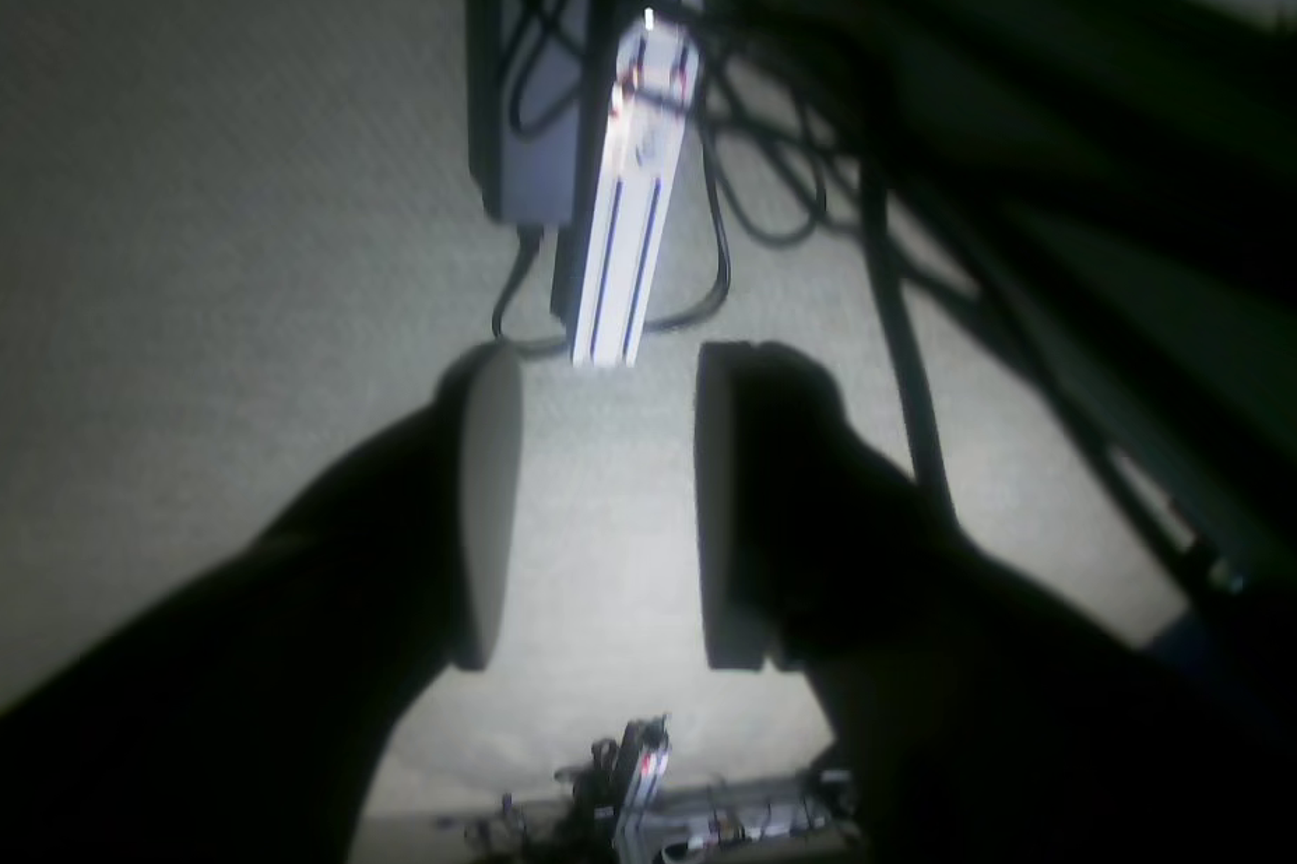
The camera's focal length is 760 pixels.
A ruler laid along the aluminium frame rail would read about 28.2 centimeters.
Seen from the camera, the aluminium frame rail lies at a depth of 58.1 centimeters.
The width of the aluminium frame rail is 5.6 centimeters.
